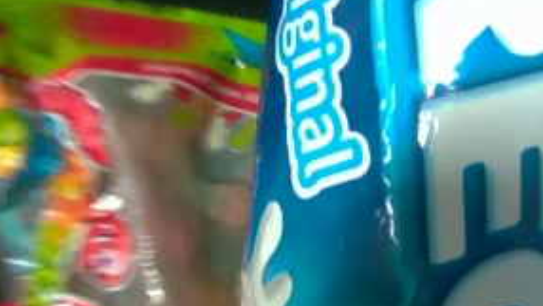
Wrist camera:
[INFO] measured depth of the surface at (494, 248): 0.057 meters
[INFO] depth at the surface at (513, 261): 0.057 meters
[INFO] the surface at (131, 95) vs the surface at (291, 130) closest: The surface at (291, 130)
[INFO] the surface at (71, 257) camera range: 0.153 meters
